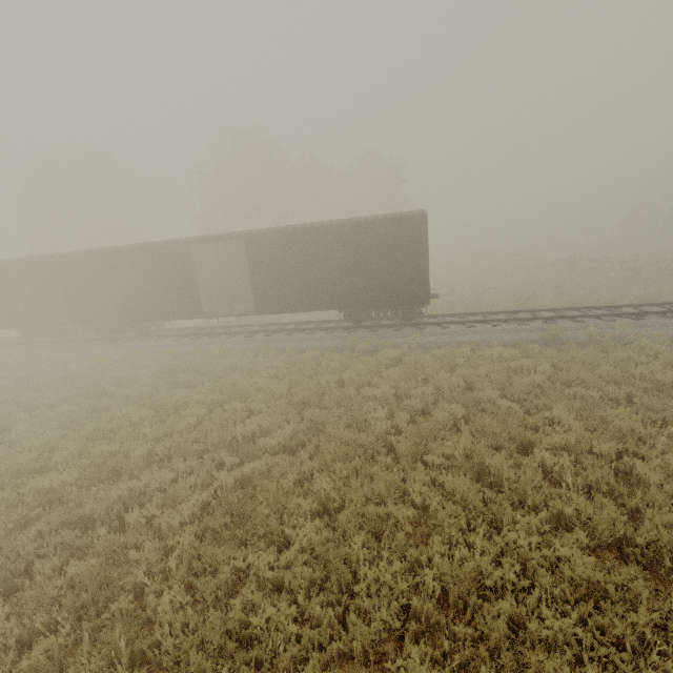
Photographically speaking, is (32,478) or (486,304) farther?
(486,304)

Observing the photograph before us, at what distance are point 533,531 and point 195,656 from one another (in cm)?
461

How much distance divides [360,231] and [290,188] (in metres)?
26.1

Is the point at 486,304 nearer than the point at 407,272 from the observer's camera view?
No

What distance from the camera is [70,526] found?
5883 mm

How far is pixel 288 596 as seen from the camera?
4.38 metres

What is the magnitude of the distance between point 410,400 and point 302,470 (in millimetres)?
3402

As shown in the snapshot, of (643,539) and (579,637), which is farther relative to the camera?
(643,539)

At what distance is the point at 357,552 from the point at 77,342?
2147 centimetres

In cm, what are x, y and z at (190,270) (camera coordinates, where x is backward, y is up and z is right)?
(-1593, 311, -689)

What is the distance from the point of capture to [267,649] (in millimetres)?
3572

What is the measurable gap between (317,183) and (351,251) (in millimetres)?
24348

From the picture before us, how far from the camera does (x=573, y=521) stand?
197 inches

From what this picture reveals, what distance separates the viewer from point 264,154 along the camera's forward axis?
110 ft

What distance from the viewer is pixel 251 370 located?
493 inches

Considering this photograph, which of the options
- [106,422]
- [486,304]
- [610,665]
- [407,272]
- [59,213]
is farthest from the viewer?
[59,213]

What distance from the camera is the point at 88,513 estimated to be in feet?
20.1

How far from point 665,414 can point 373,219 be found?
10.7 metres

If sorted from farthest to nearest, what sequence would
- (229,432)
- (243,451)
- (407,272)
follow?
(407,272) > (229,432) > (243,451)

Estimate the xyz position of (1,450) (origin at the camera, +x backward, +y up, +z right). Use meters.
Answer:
(-8.87, -3.01, -8.83)

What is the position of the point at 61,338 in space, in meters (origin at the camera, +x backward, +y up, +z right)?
(-21.02, -0.10, -17.17)

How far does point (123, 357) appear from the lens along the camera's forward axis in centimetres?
1511
